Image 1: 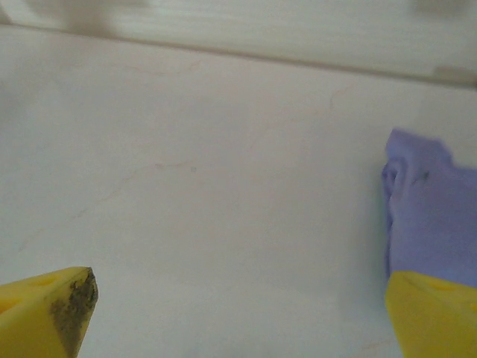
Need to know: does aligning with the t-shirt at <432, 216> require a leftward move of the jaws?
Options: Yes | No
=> No
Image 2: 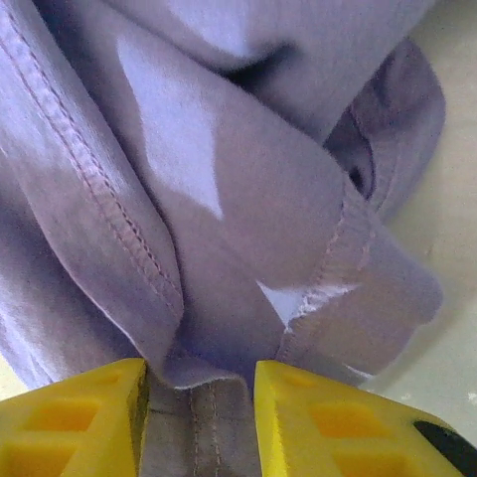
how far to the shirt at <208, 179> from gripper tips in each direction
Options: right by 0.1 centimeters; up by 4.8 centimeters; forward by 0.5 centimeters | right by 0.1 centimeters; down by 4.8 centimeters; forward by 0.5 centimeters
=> right by 0.1 centimeters; up by 4.8 centimeters; forward by 0.5 centimeters
